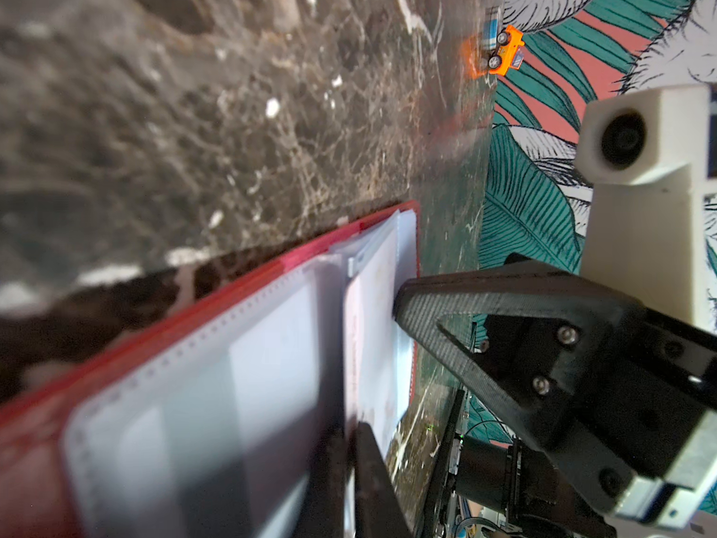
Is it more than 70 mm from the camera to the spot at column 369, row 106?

Yes

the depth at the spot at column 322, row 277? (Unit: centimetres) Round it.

8 cm

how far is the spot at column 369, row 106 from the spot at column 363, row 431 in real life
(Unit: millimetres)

94 mm

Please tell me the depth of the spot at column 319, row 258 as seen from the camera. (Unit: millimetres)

81 mm

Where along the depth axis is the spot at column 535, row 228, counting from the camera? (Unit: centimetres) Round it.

59 cm

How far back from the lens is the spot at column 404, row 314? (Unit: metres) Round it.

0.13 m

